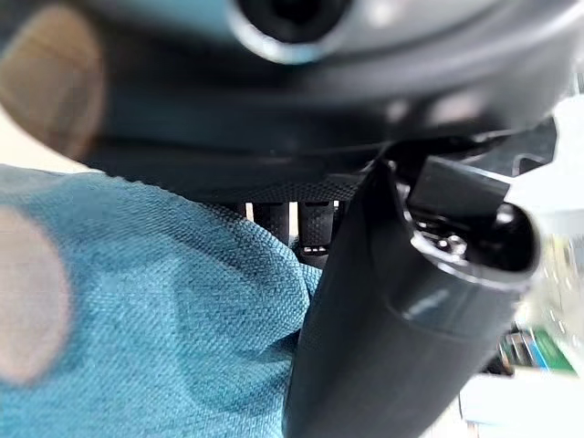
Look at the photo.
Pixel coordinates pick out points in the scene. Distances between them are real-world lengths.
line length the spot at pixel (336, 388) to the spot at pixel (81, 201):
11 centimeters
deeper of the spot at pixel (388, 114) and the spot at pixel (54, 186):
The spot at pixel (54, 186)
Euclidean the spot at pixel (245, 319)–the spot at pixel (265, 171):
4 centimeters
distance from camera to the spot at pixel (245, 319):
8 centimeters
